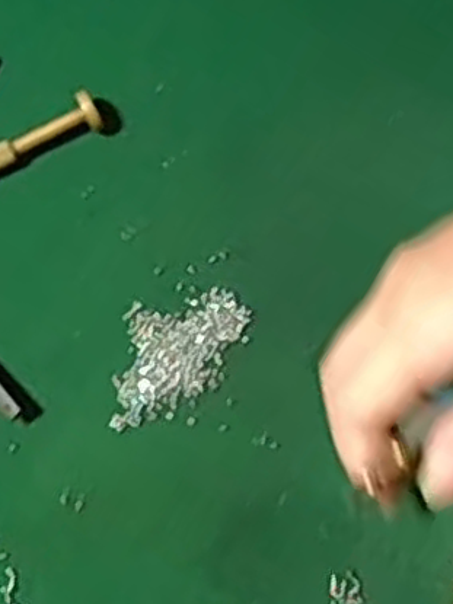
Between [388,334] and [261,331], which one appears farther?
[261,331]

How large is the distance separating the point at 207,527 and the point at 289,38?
0.182 metres

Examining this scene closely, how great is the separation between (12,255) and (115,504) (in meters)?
0.095

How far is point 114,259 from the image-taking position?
1.113 ft

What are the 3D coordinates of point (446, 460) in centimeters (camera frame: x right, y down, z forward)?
(6.1, 4.4, 27.4)

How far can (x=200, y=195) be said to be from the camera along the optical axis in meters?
0.343

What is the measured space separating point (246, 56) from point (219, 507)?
165mm

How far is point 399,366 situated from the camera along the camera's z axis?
10.71 inches

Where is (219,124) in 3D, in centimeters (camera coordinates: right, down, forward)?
(-0.3, -6.6, 34.9)

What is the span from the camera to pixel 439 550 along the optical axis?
32.7 cm

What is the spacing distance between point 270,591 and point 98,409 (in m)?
0.083

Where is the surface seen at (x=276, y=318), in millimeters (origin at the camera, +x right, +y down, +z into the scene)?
(17, 5, 338)

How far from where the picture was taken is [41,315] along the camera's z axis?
33.7 centimetres

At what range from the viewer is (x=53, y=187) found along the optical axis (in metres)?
0.343

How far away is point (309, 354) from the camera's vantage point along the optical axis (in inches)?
13.28

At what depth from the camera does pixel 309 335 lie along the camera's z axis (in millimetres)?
338

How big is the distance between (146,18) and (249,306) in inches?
4.69

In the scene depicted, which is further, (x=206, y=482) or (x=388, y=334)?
(x=206, y=482)

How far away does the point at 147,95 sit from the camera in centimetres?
35.1

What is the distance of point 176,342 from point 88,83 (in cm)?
10.4

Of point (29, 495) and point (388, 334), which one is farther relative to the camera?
point (29, 495)
